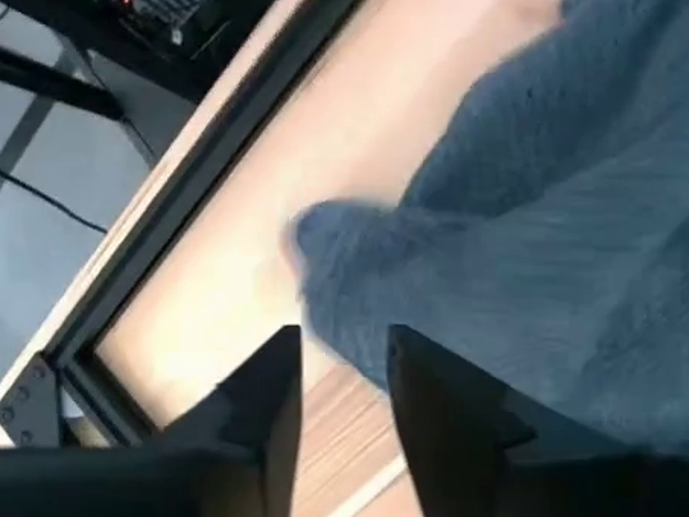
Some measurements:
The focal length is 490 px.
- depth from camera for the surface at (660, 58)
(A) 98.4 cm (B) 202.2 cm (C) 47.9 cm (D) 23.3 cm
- D
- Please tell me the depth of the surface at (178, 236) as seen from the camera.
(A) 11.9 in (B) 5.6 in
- A
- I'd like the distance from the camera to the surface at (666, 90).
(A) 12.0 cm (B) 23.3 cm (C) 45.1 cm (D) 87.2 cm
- B
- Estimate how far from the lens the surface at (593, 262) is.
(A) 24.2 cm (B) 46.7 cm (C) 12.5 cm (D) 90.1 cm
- A
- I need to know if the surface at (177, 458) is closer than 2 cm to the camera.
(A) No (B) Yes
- A
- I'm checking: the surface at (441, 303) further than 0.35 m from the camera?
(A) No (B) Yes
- A
